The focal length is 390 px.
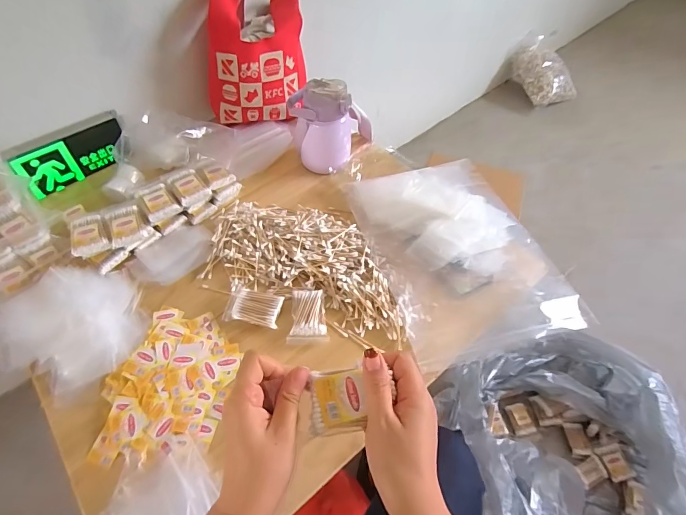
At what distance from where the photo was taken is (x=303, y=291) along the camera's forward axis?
0.629 m

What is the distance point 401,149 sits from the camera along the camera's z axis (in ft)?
5.083

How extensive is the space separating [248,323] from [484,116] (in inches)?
64.27

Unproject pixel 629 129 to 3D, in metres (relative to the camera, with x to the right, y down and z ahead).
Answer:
(1.202, -0.543, 1.752)

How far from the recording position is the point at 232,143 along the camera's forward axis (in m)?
0.804

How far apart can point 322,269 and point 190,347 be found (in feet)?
0.794

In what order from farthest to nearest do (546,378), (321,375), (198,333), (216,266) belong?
(546,378) → (216,266) → (198,333) → (321,375)

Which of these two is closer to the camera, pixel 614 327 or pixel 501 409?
pixel 501 409

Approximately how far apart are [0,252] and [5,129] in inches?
9.22

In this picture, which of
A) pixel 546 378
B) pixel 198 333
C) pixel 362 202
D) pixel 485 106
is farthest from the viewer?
pixel 485 106

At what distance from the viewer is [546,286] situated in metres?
0.655

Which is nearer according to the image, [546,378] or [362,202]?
[362,202]

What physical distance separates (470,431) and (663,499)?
39.0cm

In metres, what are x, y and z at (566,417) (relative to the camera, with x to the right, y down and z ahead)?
(0.547, 0.397, 1.014)

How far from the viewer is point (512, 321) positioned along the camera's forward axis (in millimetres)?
609

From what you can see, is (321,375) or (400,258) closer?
(321,375)

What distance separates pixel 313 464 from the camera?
0.499 meters

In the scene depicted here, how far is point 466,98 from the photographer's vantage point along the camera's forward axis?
1912 mm

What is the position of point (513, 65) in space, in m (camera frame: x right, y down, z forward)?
(0.787, -0.897, 1.892)

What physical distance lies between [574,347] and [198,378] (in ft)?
3.215

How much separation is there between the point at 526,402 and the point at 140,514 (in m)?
0.951

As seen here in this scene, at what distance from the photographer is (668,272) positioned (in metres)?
1.325

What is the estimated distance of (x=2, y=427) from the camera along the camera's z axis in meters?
0.954
